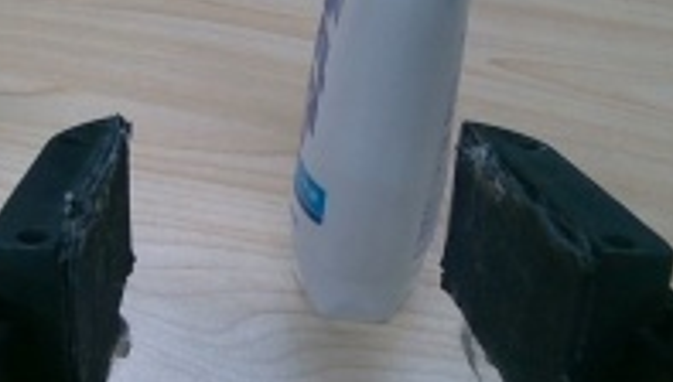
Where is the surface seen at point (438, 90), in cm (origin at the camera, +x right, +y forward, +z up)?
(1.8, 13.9, 1.9)

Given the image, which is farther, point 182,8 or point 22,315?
point 182,8

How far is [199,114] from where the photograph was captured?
26.6 cm

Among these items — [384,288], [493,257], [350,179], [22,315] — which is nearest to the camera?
[22,315]

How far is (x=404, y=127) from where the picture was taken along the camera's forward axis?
0.479ft

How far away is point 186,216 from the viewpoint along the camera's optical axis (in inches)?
9.31

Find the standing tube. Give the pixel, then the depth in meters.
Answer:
[387, 35], 0.121 meters

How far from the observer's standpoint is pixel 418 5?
0.369 ft

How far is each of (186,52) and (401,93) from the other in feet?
0.567

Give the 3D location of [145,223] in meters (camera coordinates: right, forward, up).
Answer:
(-0.062, 0.233, -0.010)

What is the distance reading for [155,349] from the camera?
0.206m

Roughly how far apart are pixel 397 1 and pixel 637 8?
0.794 ft

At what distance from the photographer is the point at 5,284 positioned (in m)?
0.070

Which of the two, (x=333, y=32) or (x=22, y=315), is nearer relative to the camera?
(x=22, y=315)

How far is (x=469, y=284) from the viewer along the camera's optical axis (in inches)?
4.02

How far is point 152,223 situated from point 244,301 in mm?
42

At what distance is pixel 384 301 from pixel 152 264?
0.235 feet

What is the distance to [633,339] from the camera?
79 mm
